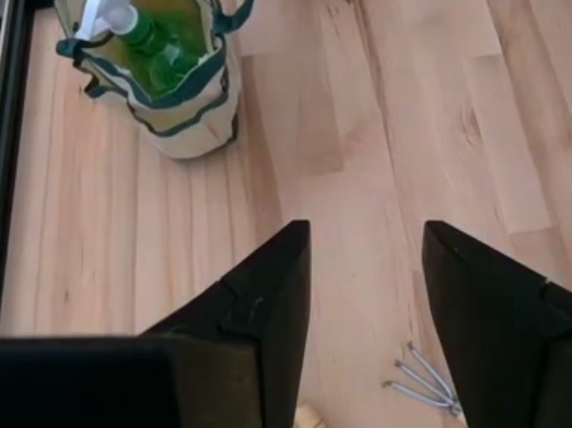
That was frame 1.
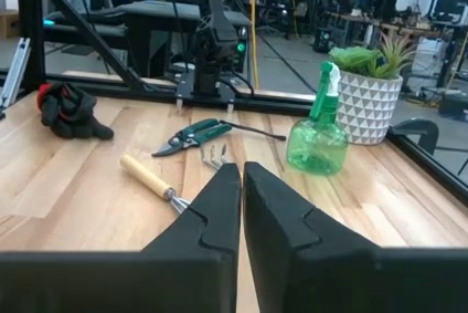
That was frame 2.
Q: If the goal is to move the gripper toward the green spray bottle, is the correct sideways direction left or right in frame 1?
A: left
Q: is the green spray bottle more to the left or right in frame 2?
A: right
